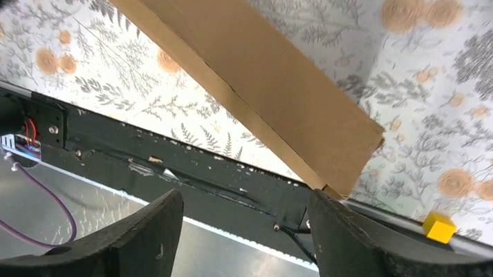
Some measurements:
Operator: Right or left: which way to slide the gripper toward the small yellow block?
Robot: Right
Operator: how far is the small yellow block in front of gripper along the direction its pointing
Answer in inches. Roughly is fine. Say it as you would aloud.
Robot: Three inches
